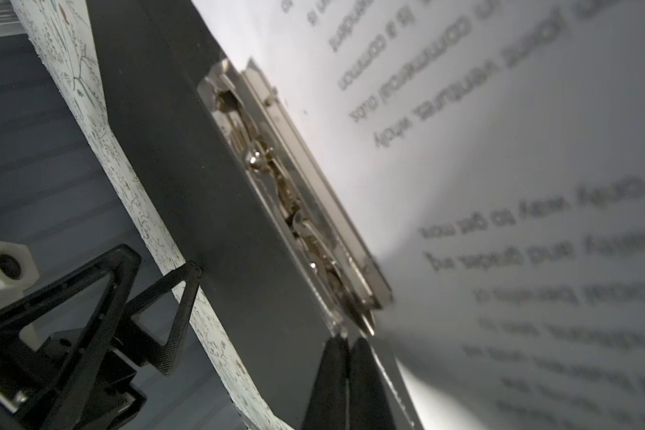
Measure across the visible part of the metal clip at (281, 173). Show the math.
Physical size ~ 8.9 cm
Opposite edges: (217, 64), (373, 330)
Size in the image = sqrt((373 - 217)**2 + (330 - 64)**2) = 308 px
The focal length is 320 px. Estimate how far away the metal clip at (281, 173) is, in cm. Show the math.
Distance = focal length * physical size / size in the image = 320 * 8.9 / 308 = 9.2 cm
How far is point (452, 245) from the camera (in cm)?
6.4
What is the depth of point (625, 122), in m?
0.037
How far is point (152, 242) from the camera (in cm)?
45.3
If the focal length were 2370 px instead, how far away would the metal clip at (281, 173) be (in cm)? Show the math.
Distance = focal length * physical size / size in the image = 2370 * 8.9 / 308 = 68.5 cm
